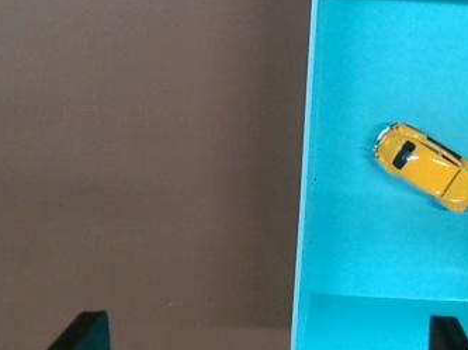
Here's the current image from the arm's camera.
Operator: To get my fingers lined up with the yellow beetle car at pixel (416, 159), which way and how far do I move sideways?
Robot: That's 10.7 cm to the right.
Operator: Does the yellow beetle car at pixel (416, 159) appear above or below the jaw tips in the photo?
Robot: The yellow beetle car at pixel (416, 159) appears above the jaw tips in the photo.
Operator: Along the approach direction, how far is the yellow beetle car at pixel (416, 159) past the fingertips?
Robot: 31.2 cm or so.
